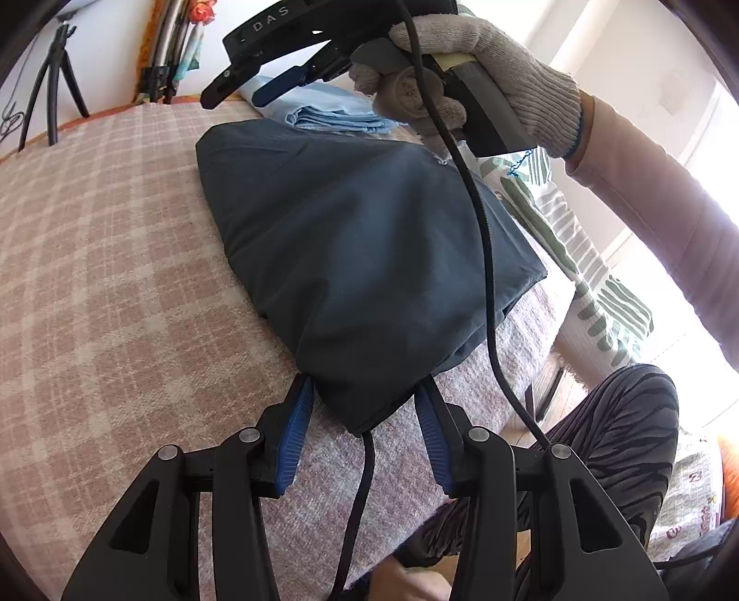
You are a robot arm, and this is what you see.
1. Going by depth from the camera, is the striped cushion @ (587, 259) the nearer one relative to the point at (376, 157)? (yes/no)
No
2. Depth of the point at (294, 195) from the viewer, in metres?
That's 0.168 m.
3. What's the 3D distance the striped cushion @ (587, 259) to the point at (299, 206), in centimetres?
The distance is about 96.0 cm.
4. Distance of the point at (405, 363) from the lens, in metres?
About 0.119 m from the camera.
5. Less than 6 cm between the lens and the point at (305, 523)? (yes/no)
No
